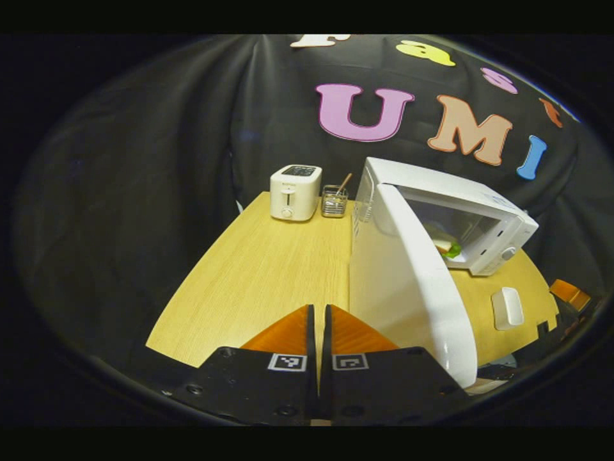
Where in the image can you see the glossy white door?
(423, 282)

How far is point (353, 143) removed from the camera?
612 millimetres

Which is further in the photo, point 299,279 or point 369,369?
point 299,279

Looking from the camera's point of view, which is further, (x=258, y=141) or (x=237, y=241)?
(x=258, y=141)

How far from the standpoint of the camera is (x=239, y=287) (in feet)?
1.214

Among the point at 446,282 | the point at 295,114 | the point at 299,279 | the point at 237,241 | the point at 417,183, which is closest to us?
the point at 446,282

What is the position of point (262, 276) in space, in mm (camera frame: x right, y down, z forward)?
(-92, 106, 403)

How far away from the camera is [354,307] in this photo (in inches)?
12.21

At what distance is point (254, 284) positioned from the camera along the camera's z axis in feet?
1.247

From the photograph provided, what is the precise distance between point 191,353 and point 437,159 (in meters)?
0.878

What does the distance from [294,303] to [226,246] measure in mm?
236

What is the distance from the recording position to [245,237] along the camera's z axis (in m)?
0.515

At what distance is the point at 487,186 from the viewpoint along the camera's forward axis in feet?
1.823

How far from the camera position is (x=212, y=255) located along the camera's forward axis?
441 millimetres

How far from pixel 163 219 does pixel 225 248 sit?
0.210 m

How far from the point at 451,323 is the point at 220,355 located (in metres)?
0.128

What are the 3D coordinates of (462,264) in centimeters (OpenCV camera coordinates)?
(38.9, 9.5, 40.0)

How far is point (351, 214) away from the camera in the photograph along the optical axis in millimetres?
665
